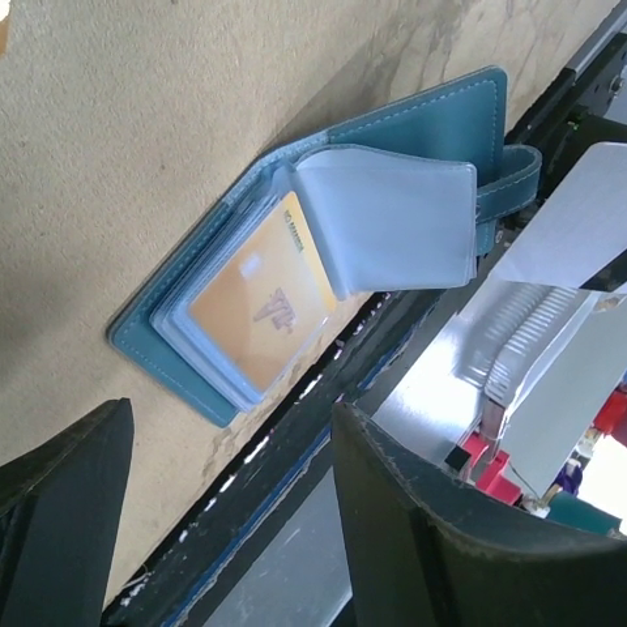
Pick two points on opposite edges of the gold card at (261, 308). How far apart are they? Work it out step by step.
Real size ~ 5.4 cm
Endpoints: (224, 352), (315, 246)
Apparent size = sqrt((315 - 224)**2 + (352 - 246)**2) = 140 px
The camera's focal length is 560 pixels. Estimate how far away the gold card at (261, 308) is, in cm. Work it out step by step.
Depth = focal length * real size / apparent size = 560 * 5.4 / 140 = 21.6 cm
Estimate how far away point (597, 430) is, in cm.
252.1
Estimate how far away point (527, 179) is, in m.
0.201
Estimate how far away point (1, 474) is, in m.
0.092
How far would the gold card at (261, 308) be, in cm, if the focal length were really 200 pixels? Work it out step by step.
Depth = focal length * real size / apparent size = 200 * 5.4 / 140 = 7.7 cm
